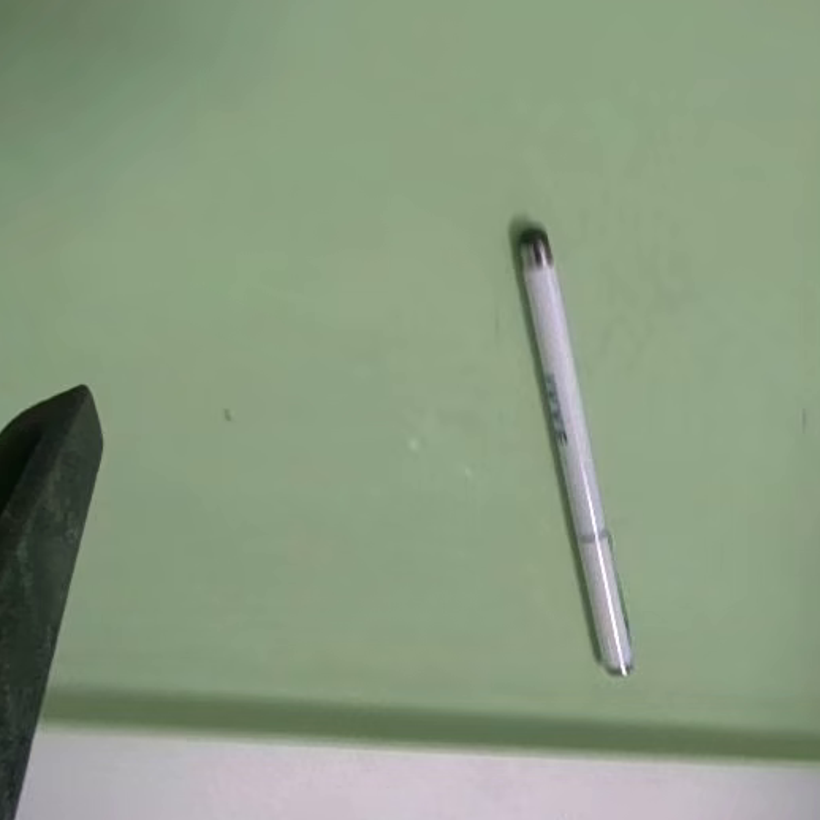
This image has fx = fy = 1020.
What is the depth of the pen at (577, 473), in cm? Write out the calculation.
True size ≈ 14.4 cm
Endpoints: (526, 222), (618, 676)
Apparent size = √((618 - 526)² + (676 - 222)²) = 463 px
Depth = focal length · true size / apparent size = 1020 · 14.4 / 463 = 31.7 cm
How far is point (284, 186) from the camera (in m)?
0.266
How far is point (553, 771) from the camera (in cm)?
33.0
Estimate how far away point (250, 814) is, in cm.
30.1
